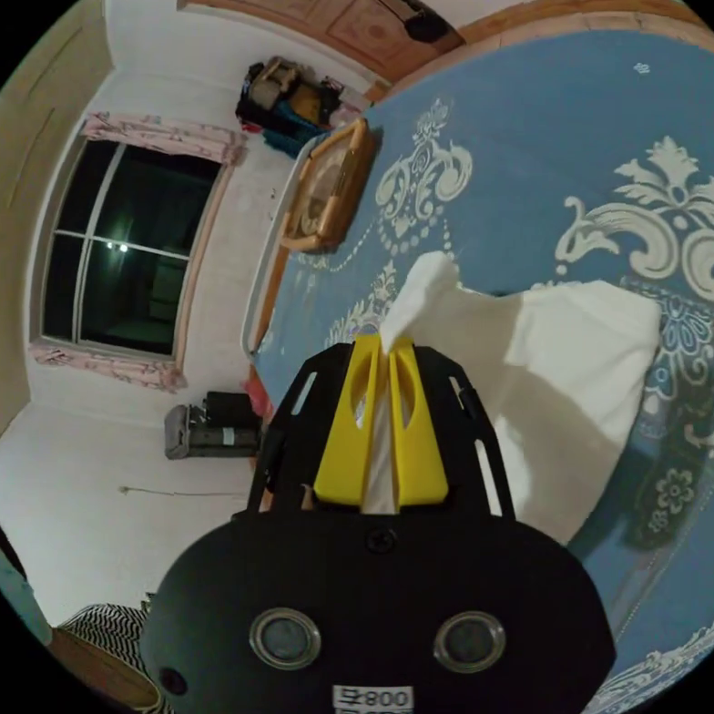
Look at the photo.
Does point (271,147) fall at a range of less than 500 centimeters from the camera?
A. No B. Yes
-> B.
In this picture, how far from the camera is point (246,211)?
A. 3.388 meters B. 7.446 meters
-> A.
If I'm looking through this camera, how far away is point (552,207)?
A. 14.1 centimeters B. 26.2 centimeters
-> B.
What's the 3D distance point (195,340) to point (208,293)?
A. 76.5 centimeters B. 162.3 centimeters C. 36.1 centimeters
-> A.
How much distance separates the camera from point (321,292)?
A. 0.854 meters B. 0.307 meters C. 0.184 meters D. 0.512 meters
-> A.
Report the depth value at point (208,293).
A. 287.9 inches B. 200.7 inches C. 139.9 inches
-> C.
